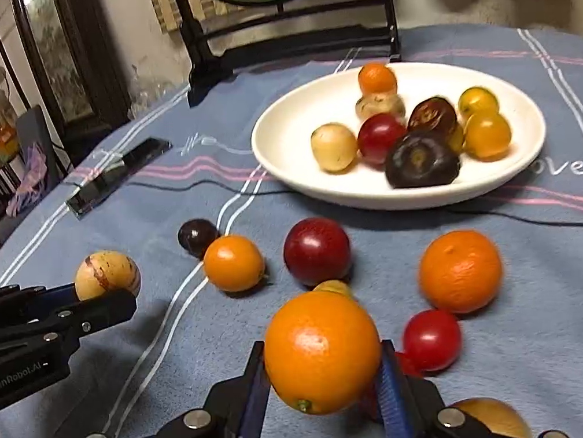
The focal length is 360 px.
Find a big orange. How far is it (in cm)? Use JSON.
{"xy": [322, 354], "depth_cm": 9.8}
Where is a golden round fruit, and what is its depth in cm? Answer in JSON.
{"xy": [103, 271], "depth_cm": 16.9}
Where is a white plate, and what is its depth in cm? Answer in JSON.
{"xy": [283, 130], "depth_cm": 32.8}
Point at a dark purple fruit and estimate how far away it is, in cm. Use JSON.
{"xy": [196, 234], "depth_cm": 24.5}
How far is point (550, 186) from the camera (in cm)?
22.0
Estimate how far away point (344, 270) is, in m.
0.197
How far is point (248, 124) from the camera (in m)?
0.400
